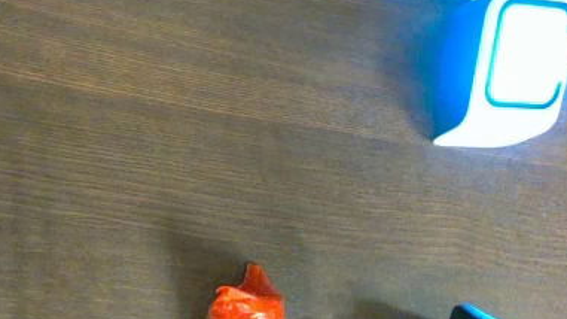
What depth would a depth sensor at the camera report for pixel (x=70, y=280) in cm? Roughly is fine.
35

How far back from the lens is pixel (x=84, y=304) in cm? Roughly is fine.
35

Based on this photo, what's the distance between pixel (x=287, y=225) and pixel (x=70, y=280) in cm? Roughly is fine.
18

